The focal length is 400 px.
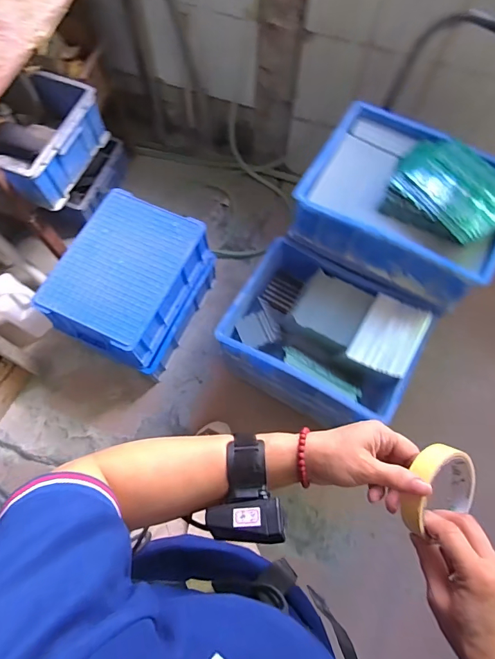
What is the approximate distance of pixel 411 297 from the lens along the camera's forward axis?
1023 mm

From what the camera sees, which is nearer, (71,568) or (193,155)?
(71,568)

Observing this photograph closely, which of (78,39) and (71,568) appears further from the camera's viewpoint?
(78,39)

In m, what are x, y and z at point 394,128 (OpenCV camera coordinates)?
(0.366, -0.500, 0.986)

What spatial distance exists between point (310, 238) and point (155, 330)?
1.797 feet

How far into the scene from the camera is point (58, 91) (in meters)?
1.205

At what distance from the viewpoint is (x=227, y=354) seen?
3.811 ft

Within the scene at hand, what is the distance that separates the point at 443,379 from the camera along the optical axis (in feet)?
6.200

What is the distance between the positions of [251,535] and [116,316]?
34.64 inches

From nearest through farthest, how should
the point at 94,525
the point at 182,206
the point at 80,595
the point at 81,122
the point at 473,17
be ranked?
the point at 80,595
the point at 94,525
the point at 473,17
the point at 81,122
the point at 182,206

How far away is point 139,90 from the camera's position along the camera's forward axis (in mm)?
1475

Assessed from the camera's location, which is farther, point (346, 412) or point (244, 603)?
point (346, 412)

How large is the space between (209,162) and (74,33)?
0.626 m

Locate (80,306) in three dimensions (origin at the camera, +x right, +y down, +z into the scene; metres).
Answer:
(-0.477, -0.067, 1.128)

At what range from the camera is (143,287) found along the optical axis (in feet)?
3.758

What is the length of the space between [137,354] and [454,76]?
1.358m

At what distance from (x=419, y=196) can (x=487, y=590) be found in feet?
2.578

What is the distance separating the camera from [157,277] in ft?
3.819

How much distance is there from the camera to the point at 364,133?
3.275 ft

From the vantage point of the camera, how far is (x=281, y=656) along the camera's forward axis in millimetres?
244

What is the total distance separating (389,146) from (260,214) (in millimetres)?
700

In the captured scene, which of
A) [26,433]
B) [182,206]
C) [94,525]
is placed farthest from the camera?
[182,206]

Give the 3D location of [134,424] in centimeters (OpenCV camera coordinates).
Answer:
(-38.9, 32.5, 135.7)
